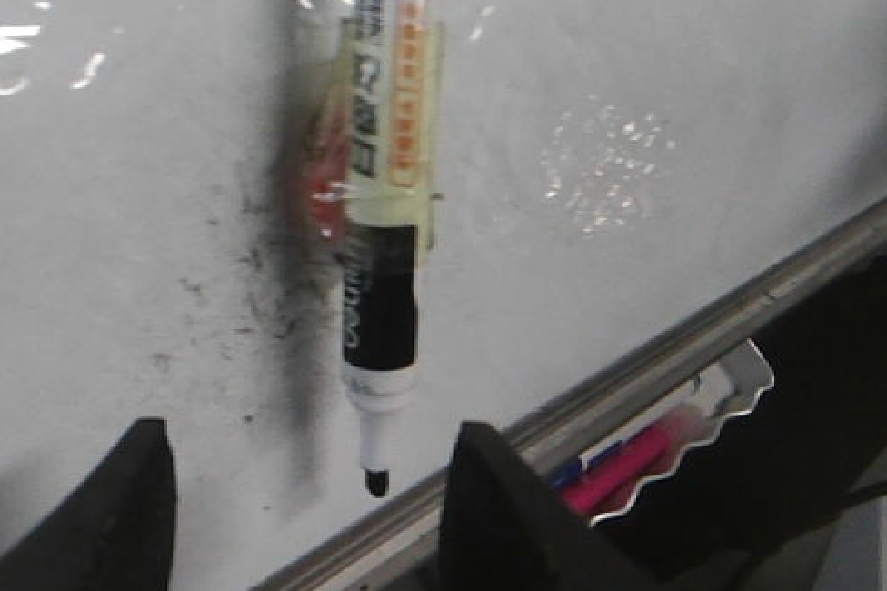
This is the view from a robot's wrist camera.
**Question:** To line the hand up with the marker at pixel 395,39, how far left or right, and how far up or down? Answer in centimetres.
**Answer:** Right by 1.4 centimeters, up by 4.9 centimeters

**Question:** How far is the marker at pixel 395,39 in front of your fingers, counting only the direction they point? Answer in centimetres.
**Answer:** Roughly 5.6 centimeters

